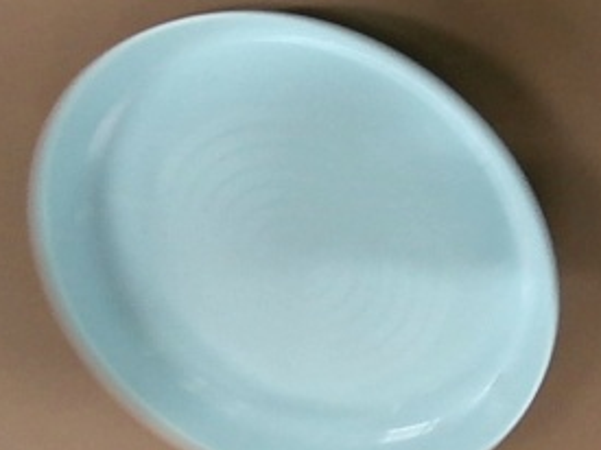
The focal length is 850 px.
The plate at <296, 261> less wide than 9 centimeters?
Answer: nope
